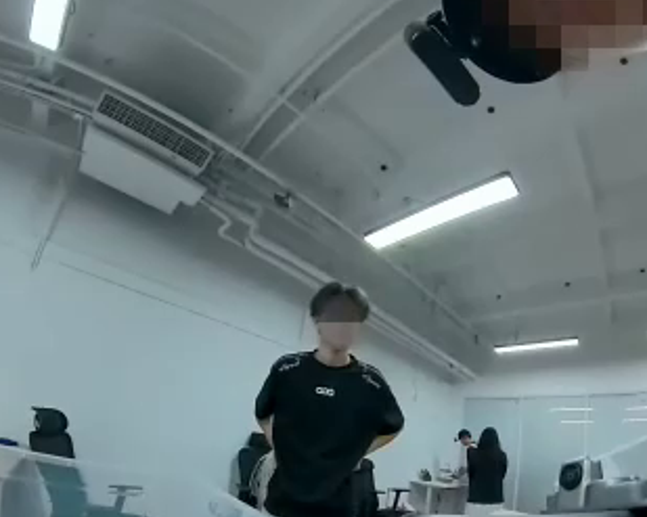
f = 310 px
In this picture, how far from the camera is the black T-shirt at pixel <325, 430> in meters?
1.02 m
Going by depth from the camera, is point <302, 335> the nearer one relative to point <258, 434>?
no
